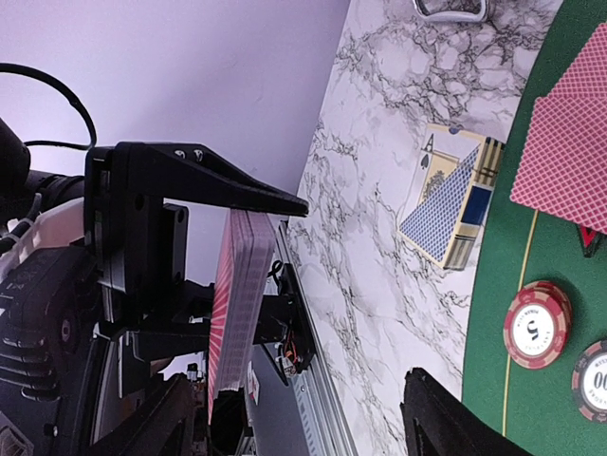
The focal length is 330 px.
(1) What depth would a depth sensor at the camera report for the red card at (561, 176)? Reply in plain English.
Solution: Seen from the camera, the red card at (561, 176) lies at a depth of 12.2 centimetres.
(2) How far to the side of the end effector does the red card at (561, 176) lie? Reply in plain English.
Solution: Measured left/right from the fingertips, the red card at (561, 176) sits 13.0 centimetres to the right.
(3) Up or down relative to the camera picture to get the arm pointing at the red card at (561, 176)? Reply in plain English.
Solution: In the wrist camera image, pointing straight at the red card at (561, 176) requires the gripper to move up.
